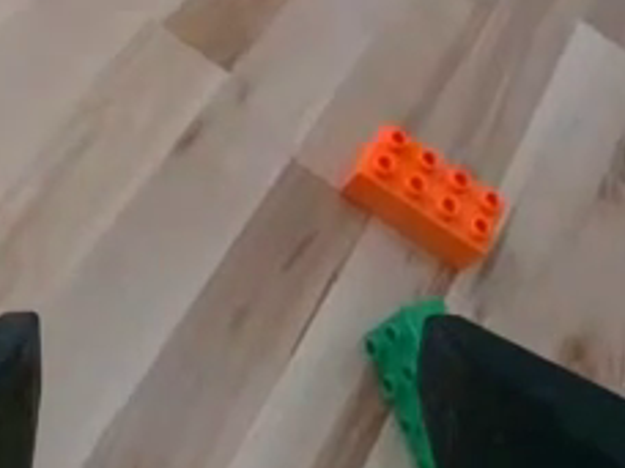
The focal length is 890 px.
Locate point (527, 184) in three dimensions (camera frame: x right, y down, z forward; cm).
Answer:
(9.7, -2.3, 43.6)

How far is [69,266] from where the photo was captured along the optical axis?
324 mm

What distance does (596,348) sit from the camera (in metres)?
0.410

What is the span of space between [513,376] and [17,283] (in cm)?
25.5

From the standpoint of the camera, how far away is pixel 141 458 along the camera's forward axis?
30.6 centimetres

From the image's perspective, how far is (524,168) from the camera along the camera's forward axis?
440 mm

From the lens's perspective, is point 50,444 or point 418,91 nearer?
point 50,444

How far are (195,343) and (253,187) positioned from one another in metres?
0.075

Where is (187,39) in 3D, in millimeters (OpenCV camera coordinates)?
(-57, -87, 392)

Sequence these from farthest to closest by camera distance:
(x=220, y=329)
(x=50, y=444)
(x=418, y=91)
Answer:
(x=418, y=91), (x=220, y=329), (x=50, y=444)

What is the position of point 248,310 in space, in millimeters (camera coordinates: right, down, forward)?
(-26, 30, 348)

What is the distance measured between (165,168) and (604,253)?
20.9cm

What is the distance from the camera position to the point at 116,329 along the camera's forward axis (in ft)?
1.055

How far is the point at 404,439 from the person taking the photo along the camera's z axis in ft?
1.156

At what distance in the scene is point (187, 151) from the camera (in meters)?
0.367

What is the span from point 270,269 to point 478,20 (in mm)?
196

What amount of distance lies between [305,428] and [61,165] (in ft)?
0.452

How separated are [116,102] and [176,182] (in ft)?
0.141

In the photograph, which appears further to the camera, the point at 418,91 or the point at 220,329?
the point at 418,91

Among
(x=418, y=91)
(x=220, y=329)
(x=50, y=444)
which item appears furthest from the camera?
(x=418, y=91)

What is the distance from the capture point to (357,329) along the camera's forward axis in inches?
14.33

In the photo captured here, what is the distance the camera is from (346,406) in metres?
0.348
